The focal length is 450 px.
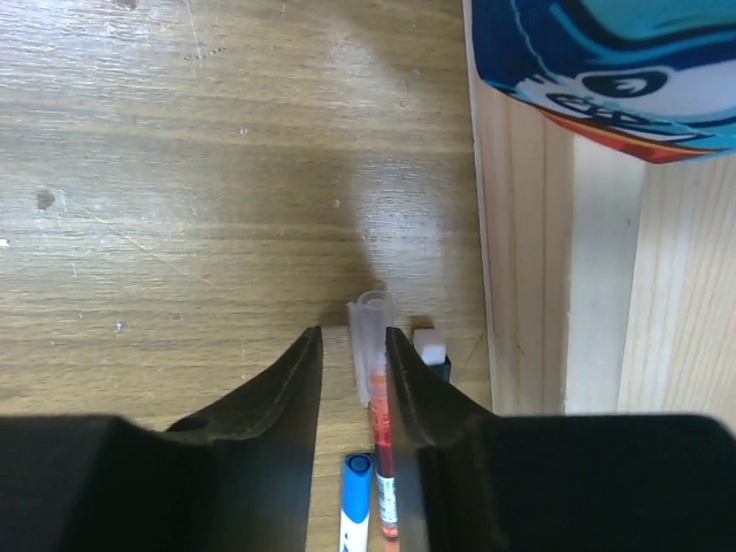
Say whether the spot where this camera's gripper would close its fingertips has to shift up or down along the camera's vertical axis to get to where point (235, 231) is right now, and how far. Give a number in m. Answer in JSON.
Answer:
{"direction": "up", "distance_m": 0.034}

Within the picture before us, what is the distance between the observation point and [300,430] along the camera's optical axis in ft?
0.340

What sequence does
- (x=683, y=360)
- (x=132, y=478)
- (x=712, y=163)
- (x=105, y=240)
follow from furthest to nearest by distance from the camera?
(x=683, y=360), (x=712, y=163), (x=105, y=240), (x=132, y=478)

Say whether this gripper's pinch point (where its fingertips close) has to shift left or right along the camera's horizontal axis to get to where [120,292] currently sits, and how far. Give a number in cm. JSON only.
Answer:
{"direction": "left", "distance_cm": 7.1}

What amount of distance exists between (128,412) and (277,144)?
0.358 feet

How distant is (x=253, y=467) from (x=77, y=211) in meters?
0.099

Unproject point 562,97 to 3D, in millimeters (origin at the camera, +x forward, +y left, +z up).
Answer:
(63, -27, 25)

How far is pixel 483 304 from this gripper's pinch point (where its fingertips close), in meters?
0.050

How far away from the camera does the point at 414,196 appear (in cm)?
13.9

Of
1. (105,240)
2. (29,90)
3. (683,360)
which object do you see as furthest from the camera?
(683,360)

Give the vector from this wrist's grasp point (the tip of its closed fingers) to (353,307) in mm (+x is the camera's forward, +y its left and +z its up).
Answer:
(1, 0, 10)

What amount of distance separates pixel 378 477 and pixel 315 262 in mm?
99

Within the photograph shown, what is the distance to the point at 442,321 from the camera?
16.4 centimetres

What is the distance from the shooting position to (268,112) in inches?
4.75

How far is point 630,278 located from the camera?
0.102 metres

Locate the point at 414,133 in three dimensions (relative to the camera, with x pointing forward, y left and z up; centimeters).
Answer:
(13.0, -1.3, 4.2)

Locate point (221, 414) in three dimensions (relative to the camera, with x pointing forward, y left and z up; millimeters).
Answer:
(80, 27, -24)

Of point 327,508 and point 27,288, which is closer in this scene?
point 27,288

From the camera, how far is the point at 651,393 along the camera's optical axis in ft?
0.661

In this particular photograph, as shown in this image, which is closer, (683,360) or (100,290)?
(100,290)

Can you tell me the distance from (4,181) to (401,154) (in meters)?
0.107

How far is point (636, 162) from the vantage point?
0.287 feet

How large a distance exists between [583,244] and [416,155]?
0.188ft

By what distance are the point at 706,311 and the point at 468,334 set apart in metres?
0.103

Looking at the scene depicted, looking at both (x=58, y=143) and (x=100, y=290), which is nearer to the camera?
(x=58, y=143)

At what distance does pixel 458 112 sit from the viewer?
130 mm

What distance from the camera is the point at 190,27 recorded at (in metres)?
0.108
